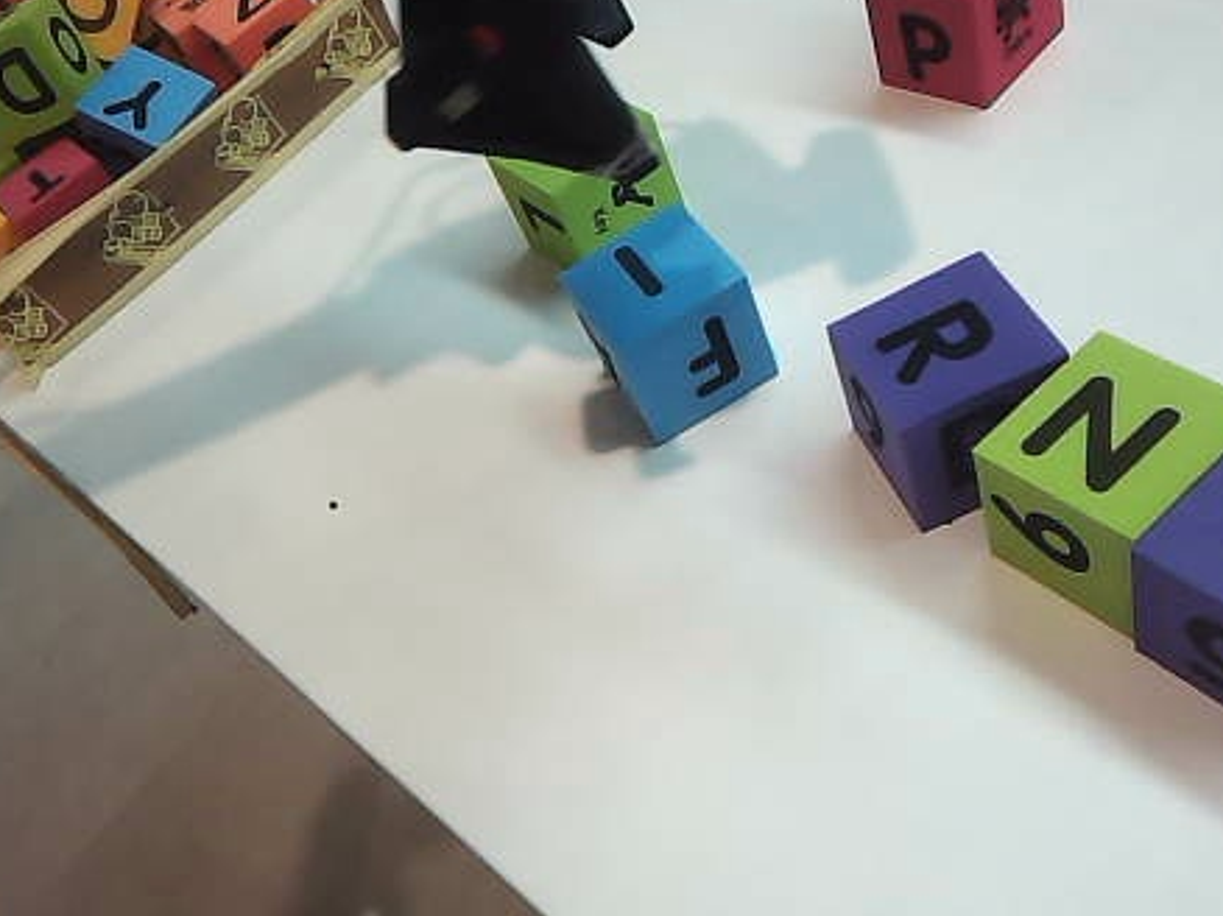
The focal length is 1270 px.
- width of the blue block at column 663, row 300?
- About 5.2 centimeters
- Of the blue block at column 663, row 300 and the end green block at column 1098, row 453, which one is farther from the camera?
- The blue block
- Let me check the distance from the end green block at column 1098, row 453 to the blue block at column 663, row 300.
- About 14.8 centimeters
